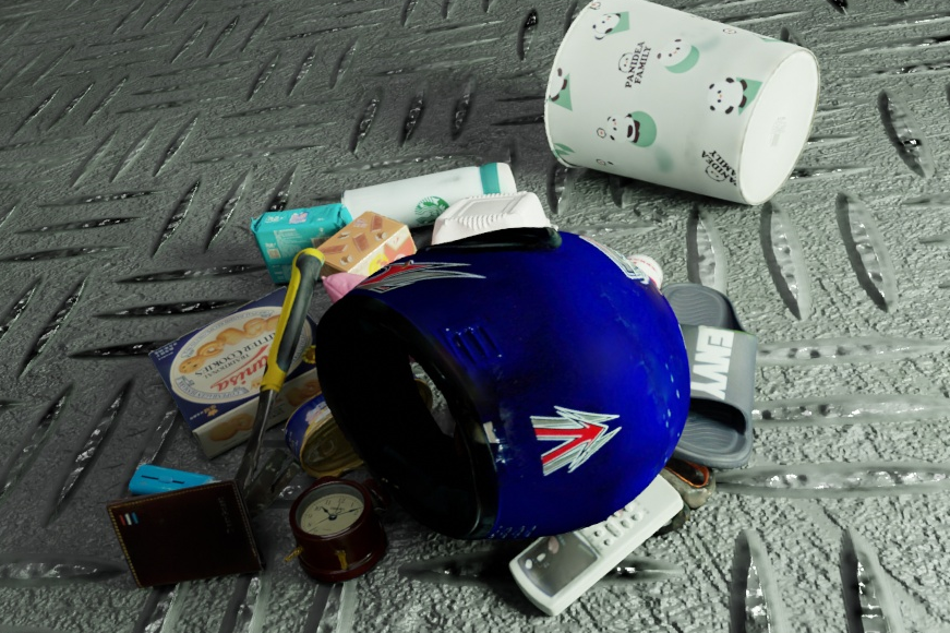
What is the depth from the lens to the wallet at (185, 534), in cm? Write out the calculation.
Edge pixels: (121, 549), (250, 524)
True span across the view ≈ 11.8 cm
Span in the image = √((250 - 121)² + (549 - 524)²) = 131 px
Focal length ≈ 1000 px
Depth = focal length · true span / span in the image = 1000 · 11.8 / 131 = 90.1 cm
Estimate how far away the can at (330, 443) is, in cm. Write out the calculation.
Edge pixels: (306, 473), (419, 380)
True span across the view ≈ 14.5 cm
Span in the image = √((419 - 306)² + (473 - 380)²) = 146 px
Depth = focal length · true span / span in the image = 1000 · 14.5 / 146 = 99.3 cm
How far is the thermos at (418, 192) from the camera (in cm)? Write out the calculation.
Edge pixels: (350, 215), (515, 182)
True span across the view ≈ 22.1 cm
Span in the image = √((515 - 350)² + (215 - 182)²) = 168 px
Depth = focal length · true span / span in the image = 1000 · 22.1 / 168 = 131.5 cm
